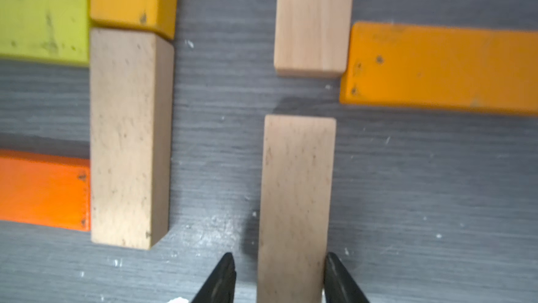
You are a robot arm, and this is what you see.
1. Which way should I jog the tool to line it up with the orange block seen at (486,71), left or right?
Easy: right.
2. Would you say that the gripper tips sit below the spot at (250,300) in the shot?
No.
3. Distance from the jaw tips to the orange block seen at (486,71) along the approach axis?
About 2.1 centimeters.
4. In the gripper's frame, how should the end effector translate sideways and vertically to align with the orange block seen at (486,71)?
The gripper should go 7.8 centimeters right and 7.6 centimeters up.
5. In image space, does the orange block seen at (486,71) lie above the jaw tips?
Yes.
